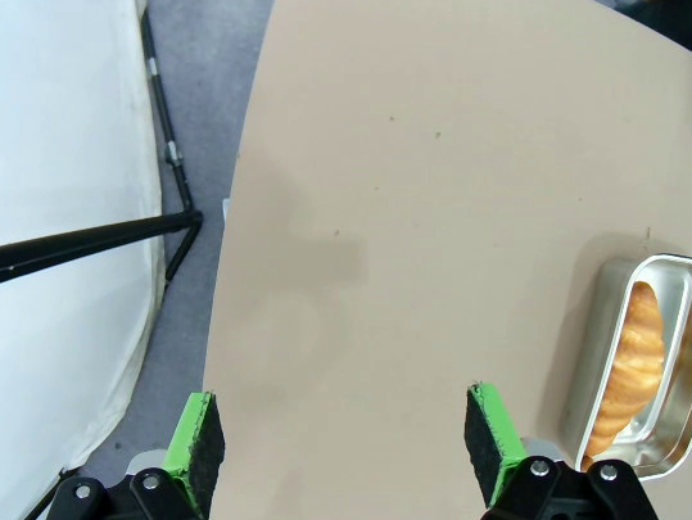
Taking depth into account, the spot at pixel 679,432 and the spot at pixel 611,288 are 0.162 metres apart.
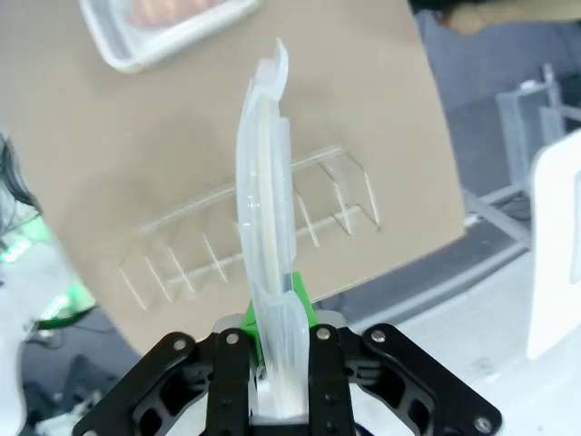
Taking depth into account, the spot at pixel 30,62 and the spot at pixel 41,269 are 0.389 metres apart.
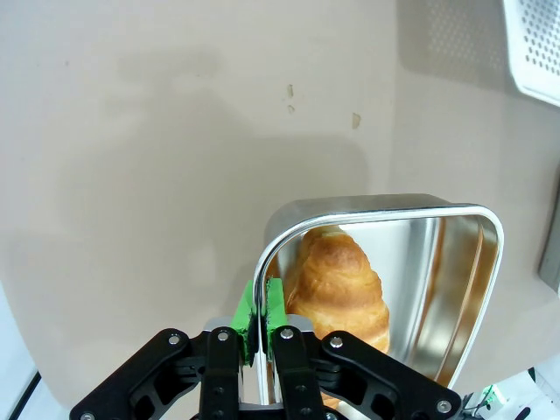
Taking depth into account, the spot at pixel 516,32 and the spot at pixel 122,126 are 0.398 metres apart.
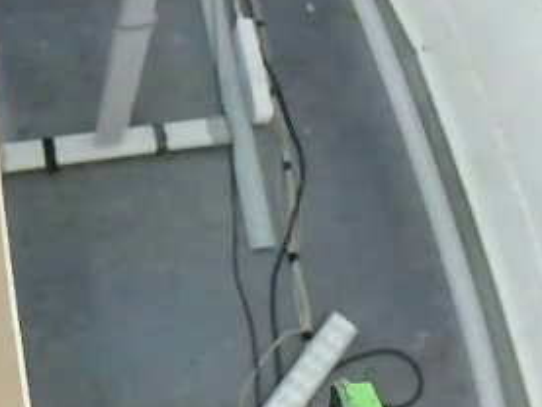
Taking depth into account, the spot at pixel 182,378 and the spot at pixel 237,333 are 0.140 metres apart.
